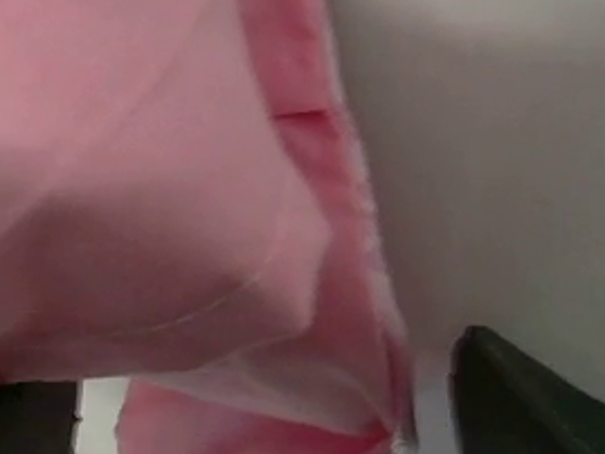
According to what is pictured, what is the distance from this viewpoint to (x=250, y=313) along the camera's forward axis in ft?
0.345

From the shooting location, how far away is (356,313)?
134mm

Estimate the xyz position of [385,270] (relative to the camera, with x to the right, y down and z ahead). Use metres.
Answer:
(0.014, 0.008, 0.154)

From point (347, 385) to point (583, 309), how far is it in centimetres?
3.9

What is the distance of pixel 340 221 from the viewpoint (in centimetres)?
13.6

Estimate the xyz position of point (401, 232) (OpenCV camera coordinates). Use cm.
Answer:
(1.7, 0.1, 15.0)

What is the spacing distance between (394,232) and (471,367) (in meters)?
0.027

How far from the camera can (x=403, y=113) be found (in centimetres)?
14.3

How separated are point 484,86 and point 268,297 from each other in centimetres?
5.3

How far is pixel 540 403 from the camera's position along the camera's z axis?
10.6 centimetres

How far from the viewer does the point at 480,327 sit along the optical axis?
0.464ft

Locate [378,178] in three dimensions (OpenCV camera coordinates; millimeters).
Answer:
(13, -8, 149)

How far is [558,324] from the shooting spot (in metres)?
0.142

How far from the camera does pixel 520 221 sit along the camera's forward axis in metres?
0.140

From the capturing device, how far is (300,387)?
137mm
